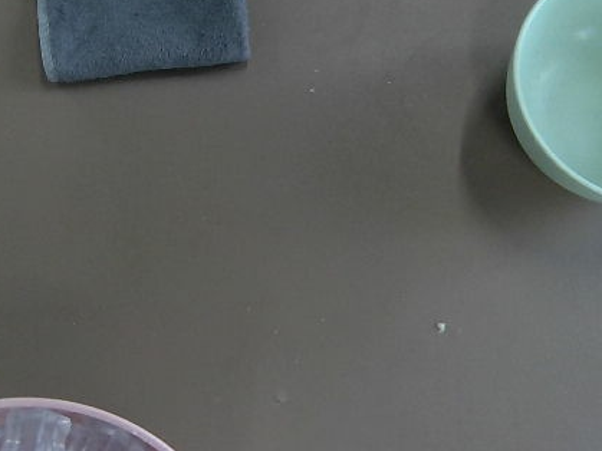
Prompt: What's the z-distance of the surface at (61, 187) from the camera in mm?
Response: 382 mm

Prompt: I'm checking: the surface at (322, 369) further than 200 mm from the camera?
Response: Yes

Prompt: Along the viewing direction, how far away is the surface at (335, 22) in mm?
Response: 410 mm

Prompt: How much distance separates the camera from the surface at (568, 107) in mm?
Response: 395 mm

